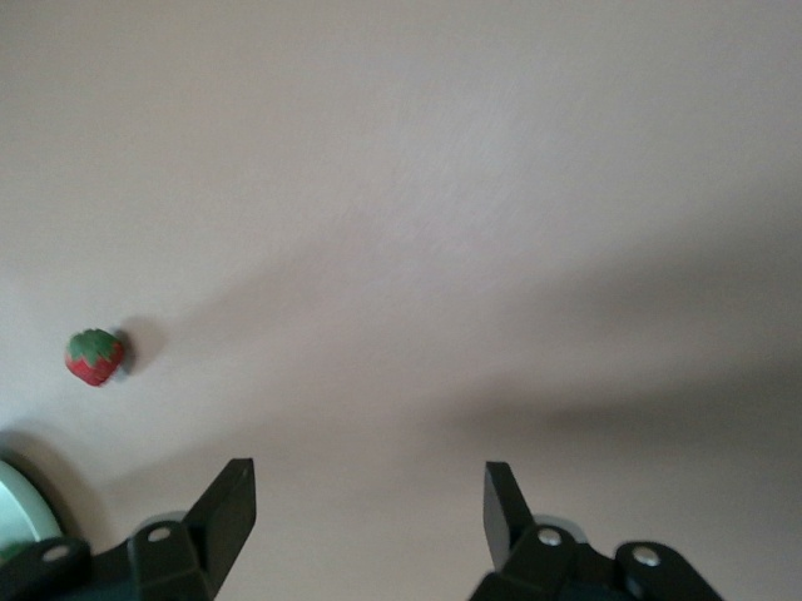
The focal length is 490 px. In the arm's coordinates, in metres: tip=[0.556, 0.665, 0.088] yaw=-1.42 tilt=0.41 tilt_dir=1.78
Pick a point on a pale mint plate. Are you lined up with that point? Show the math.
Pale mint plate: pixel (29, 522)
Where the gripper would land: (457, 390)
Offset right in the image ≈ -0.346 m
Offset up in the image ≈ -0.142 m
Image right, in the arm's axes = (cos(yaw), sin(yaw)) = (cos(-1.42), sin(-1.42)) = (0.150, -0.989)
Image up, in the arm's axes = (-sin(yaw), cos(yaw)) = (0.989, 0.150)
Move = offset right × image right + offset up × image up = -0.346 × (0.150, -0.989) + (-0.142) × (0.989, 0.150) = (-0.192, 0.321) m
Target = tip + move = (0.556, 0.665) + (-0.192, 0.321) = (0.364, 0.986) m
Length of the move = √((-0.192)² + 0.321²) = 0.374 m
Lined up (within 0.02 m)? 0.374 ≥ 0.02, so no
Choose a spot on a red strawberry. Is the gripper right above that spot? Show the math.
Red strawberry: pixel (95, 353)
Where the gripper would land: (457, 390)
Offset right in the image ≈ -0.250 m
Offset up in the image ≈ 0.004 m
Image right, in the arm's axes = (cos(yaw), sin(yaw)) = (cos(-1.42), sin(-1.42)) = (0.150, -0.989)
Image up, in the arm's axes = (-sin(yaw), cos(yaw)) = (0.989, 0.150)
Move = offset right × image right + offset up × image up = -0.250 × (0.150, -0.989) + 0.004 × (0.989, 0.150) = (-0.034, 0.248) m
Target = tip + move = (0.556, 0.665) + (-0.034, 0.248) = (0.522, 0.913) m
Length of the move = √((-0.034)² + 0.248²) = 0.250 m
Lined up (within 0.02 m)? 0.250 ≥ 0.02, so no
